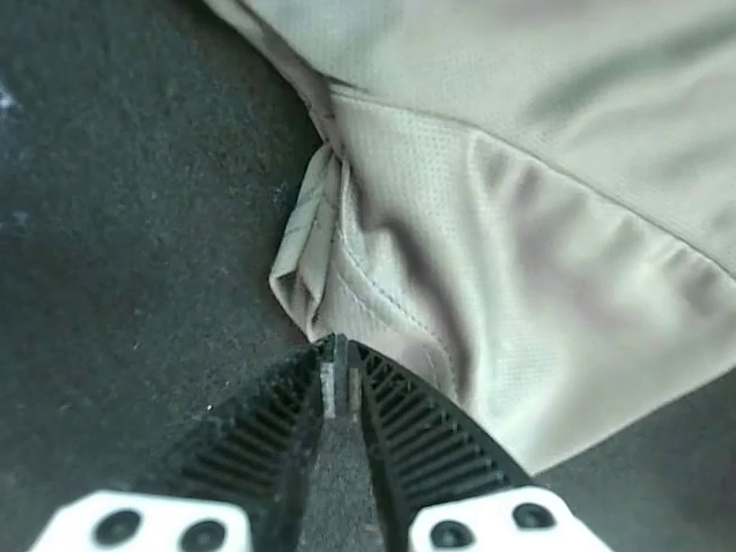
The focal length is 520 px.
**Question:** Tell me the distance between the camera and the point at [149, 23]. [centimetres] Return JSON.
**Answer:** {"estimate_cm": 13}

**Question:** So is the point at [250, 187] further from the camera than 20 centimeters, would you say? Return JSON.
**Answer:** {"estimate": false}

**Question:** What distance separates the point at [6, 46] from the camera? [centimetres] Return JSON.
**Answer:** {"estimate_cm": 13}

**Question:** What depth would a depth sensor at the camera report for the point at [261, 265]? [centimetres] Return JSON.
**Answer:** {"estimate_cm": 15}

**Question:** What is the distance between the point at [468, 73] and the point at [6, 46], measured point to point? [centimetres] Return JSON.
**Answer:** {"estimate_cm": 11}

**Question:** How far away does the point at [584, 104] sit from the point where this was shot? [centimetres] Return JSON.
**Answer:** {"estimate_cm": 13}

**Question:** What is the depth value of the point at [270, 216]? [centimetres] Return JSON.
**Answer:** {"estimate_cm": 14}

